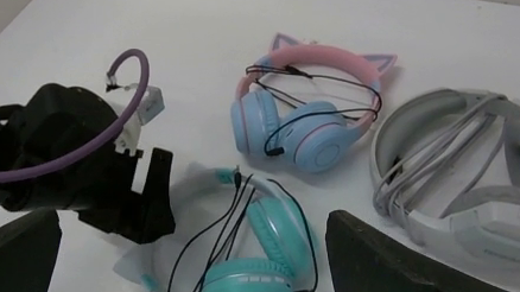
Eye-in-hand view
the headphones at x=519, y=227 distance along gripper axis (cm)	12.8
sideways move to the headphones at x=519, y=227 (cm)	26.7 to the right
